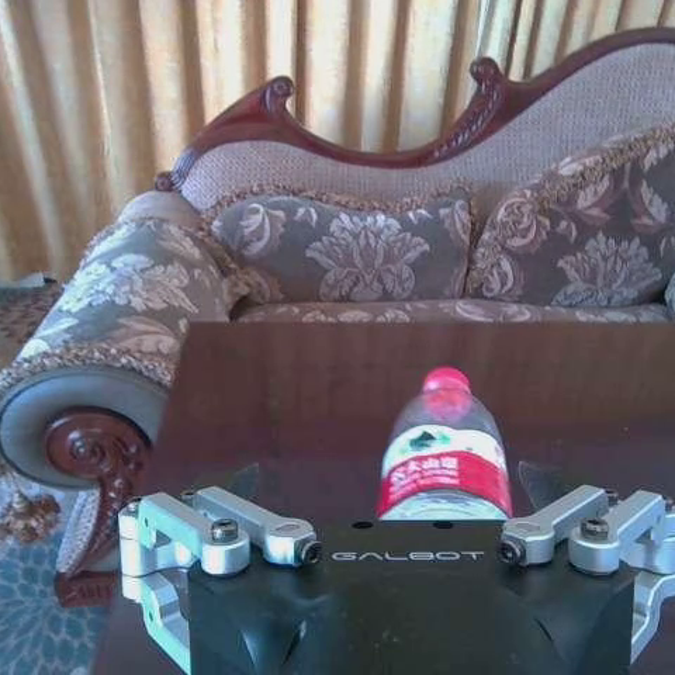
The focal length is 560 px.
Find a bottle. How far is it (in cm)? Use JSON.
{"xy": [446, 463], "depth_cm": 26.6}
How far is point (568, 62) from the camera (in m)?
1.54
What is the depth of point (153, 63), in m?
1.84
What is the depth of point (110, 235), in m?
1.23
